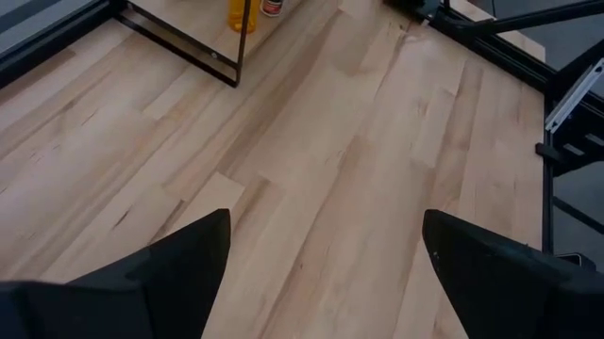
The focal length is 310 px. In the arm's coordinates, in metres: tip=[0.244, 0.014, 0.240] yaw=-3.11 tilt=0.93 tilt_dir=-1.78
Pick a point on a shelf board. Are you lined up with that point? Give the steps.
Shelf board: at (195, 15)
Going straight down, the gripper lands at: (242, 310)
Error right in the image ≈ -0.110 m
Error up in the image ≈ 0.359 m
Image right, in the arm's axes = (cos(yaw), sin(yaw)) = (cos(-3.11), sin(-3.11)) = (-1.000, -0.032)
Image up, in the arm's axes = (-sin(yaw), cos(yaw)) = (0.032, -1.000)
Move = error right × image right + error up × image up = -0.110 × (-1.000, -0.032) + 0.359 × (0.032, -1.000) = (0.121, -0.355) m
Goal = tip + move = (0.244, 0.014) + (0.121, -0.355) = (0.365, -0.341) m
Distance to move = √(0.121² + (-0.355)²) = 0.375 m
Lined up (within 0.02 m)? 0.375 ≥ 0.02, so no
